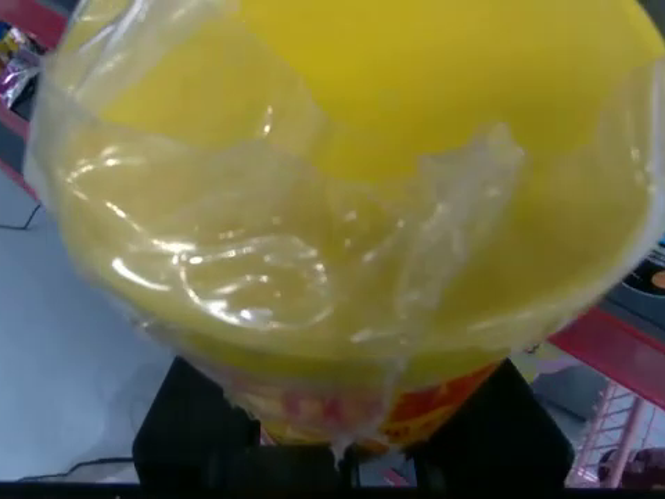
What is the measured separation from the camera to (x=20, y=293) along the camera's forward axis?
126.1cm

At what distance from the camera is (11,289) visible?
1.266 m

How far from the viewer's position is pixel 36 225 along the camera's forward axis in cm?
135.1

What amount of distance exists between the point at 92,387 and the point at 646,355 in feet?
4.007

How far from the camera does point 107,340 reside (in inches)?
46.89

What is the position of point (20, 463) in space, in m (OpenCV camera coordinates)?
(-0.790, 0.544, 1.068)

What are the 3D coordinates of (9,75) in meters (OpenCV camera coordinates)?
(-0.728, -0.393, 0.948)

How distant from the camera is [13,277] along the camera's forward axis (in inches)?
50.42

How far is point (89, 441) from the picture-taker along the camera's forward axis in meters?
1.086

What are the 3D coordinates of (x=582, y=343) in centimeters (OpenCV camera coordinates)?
(16.0, 6.0, 30.9)

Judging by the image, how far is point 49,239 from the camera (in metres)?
1.333

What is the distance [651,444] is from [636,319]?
0.922 feet

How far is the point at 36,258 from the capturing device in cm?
130.7

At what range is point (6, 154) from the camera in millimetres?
1360
